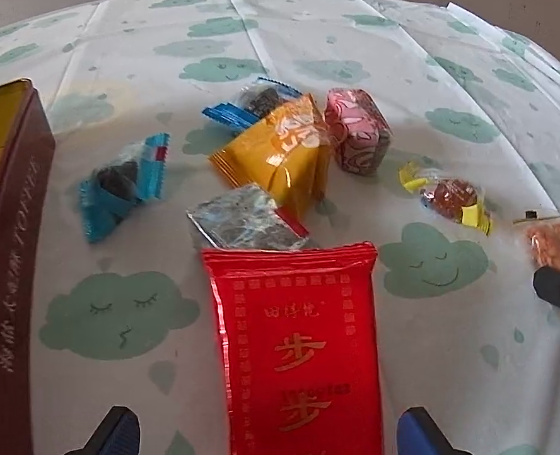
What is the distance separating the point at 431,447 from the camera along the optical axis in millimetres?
81

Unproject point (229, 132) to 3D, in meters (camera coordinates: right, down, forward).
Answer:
(-0.031, -0.061, 0.241)

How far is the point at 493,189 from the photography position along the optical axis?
24.0 cm

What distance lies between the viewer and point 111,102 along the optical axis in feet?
0.854

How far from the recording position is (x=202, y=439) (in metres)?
0.127

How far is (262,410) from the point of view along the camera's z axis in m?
0.112

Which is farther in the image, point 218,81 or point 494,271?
point 218,81

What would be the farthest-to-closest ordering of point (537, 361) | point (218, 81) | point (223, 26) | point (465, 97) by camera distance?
point (223, 26)
point (465, 97)
point (218, 81)
point (537, 361)

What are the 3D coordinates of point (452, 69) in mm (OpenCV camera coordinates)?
(179, -175, 361)

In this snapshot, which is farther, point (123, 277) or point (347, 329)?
point (123, 277)

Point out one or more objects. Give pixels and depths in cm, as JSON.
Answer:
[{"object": "flat red packet", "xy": [300, 377], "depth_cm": 11.7}, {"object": "silvery packet", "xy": [245, 216], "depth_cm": 16.2}, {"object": "yellow-ended candy", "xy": [450, 194], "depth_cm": 19.7}, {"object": "orange packet", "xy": [281, 157], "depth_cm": 18.8}, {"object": "blue wrapper", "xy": [122, 186], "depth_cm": 17.5}]

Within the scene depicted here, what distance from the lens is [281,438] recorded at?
0.110 meters

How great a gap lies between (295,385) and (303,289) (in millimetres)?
32

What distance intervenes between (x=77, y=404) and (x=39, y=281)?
0.067 metres

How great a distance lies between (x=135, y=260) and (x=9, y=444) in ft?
0.333

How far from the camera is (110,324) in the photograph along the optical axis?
15.3cm

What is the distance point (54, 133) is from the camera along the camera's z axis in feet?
0.776

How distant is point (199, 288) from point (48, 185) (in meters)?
0.121
